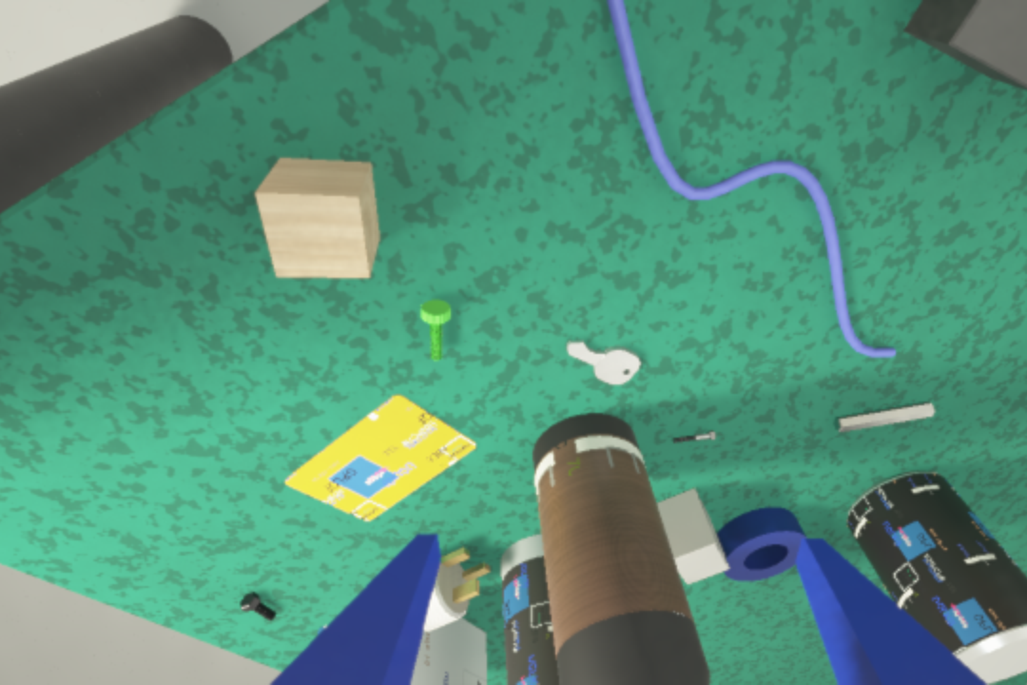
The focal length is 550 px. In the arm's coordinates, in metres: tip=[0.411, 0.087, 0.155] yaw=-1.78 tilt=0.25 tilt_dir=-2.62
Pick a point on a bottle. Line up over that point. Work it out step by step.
Bottle: pixel (611, 562)
Spot straight below the gripper: (555, 276)
Offset right in the image ≈ 0.011 m
Offset up in the image ≈ -0.085 m
Image right, in the arm's axes = (cos(yaw), sin(yaw)) = (cos(-1.78), sin(-1.78)) = (-0.208, -0.978)
Image up, in the arm's axes = (-sin(yaw), cos(yaw)) = (0.978, -0.208)
Move = offset right × image right + offset up × image up = 0.011 × (-0.208, -0.978) + (-0.085) × (0.978, -0.208) = (-0.085, 0.007) m
Target = tip + move = (0.411, 0.087) + (-0.085, 0.007) = (0.326, 0.094) m
Distance to move = √((-0.085)² + 0.007²) = 0.085 m
Already lined up (within 0.02 m)? 0.085 ≥ 0.02, so no
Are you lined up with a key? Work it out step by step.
Key: pixel (607, 362)
Spot straight below the gripper: (555, 276)
Offset right in the image ≈ 0.024 m
Offset up in the image ≈ -0.048 m
Image right, in the arm's axes = (cos(yaw), sin(yaw)) = (cos(-1.78), sin(-1.78)) = (-0.208, -0.978)
Image up, in the arm's axes = (-sin(yaw), cos(yaw)) = (0.978, -0.208)
Move = offset right × image right + offset up × image up = 0.024 × (-0.208, -0.978) + (-0.048) × (0.978, -0.208) = (-0.052, -0.013) m
Target = tip + move = (0.411, 0.087) + (-0.052, -0.013) = (0.359, 0.074) m
Distance to move = √((-0.052)² + (-0.013)²) = 0.054 m
Lined up (within 0.02 m)? 0.054 ≥ 0.02, so no
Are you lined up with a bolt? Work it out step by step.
Bolt: pixel (436, 318)
Spot straight below the gripper: (555, 276)
Offset right in the image ≈ -0.050 m
Offset up in the image ≈ -0.009 m
Image right, in the arm's axes = (cos(yaw), sin(yaw)) = (cos(-1.78), sin(-1.78)) = (-0.208, -0.978)
Image up, in the arm's axes = (-sin(yaw), cos(yaw)) = (0.978, -0.208)
Move = offset right × image right + offset up × image up = -0.050 × (-0.208, -0.978) + (-0.009) × (0.978, -0.208) = (0.002, 0.051) m
Target = tip + move = (0.411, 0.087) + (0.002, 0.051) = (0.413, 0.138) m
Distance to move = √(0.002² + 0.051²) = 0.051 m
Lined up (within 0.02 m)? 0.051 ≥ 0.02, so no
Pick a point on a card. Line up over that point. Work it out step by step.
Card: pixel (381, 459)
Spot straight below the gripper: (555, 276)
Offset right in the image ≈ -0.092 m
Offset up in the image ≈ -0.101 m
Image right, in the arm's axes = (cos(yaw), sin(yaw)) = (cos(-1.78), sin(-1.78)) = (-0.208, -0.978)
Image up, in the arm's axes = (-sin(yaw), cos(yaw)) = (0.978, -0.208)
Move = offset right × image right + offset up × image up = -0.092 × (-0.208, -0.978) + (-0.101) × (0.978, -0.208) = (-0.080, 0.111) m
Target = tip + move = (0.411, 0.087) + (-0.080, 0.111) = (0.331, 0.198) m
Distance to move = √((-0.080)² + 0.111²) = 0.137 m
Already lined up (within 0.02 m)? 0.137 ≥ 0.02, so no
